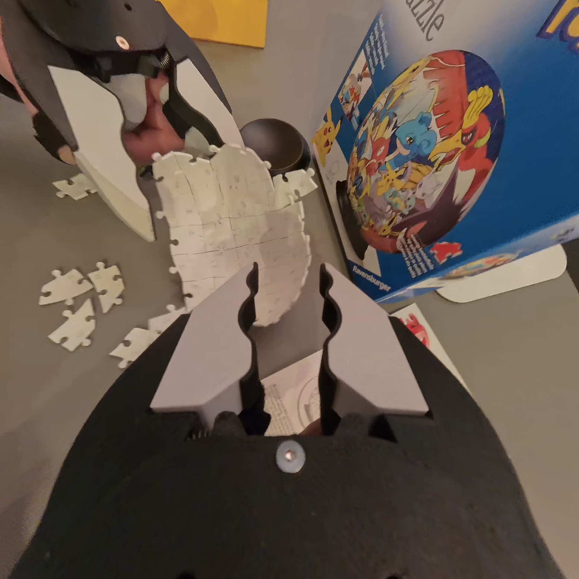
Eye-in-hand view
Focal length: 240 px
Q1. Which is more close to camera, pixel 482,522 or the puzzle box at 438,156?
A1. pixel 482,522

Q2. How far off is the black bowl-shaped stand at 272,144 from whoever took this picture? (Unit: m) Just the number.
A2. 0.266

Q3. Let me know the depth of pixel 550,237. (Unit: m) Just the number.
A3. 0.122

